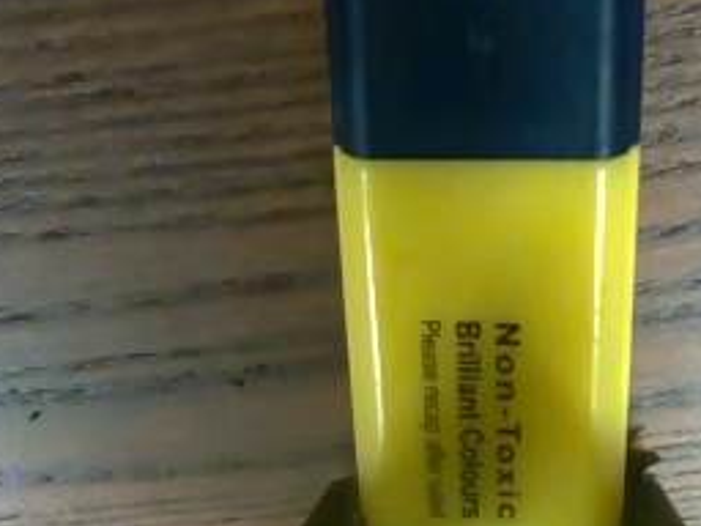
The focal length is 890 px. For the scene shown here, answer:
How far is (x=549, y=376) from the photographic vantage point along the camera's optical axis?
0.238 ft

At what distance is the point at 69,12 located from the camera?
0.282 ft

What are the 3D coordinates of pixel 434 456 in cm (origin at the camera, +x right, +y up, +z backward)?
(0.7, -1.6, -7.7)

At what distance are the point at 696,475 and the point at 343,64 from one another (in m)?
0.061

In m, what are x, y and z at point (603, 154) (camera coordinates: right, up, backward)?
(0.019, 0.008, -0.064)

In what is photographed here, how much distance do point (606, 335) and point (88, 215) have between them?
0.053m

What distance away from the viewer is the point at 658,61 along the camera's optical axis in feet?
0.253

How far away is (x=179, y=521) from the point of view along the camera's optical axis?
107 millimetres

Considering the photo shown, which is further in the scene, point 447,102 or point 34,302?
point 34,302

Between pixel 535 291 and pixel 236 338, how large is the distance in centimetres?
3.8

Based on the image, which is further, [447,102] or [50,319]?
[50,319]

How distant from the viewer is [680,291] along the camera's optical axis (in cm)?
8.5

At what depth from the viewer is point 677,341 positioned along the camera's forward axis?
3.45 inches

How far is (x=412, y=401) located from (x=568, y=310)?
15mm

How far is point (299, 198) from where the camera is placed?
0.089 m

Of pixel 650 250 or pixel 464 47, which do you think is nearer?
pixel 464 47

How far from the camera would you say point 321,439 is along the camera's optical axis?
0.327 feet

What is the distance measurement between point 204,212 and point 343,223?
0.024 metres

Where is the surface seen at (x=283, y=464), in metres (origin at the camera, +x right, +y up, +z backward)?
(-0.007, -0.022, -0.102)

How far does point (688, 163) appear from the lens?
8.0cm
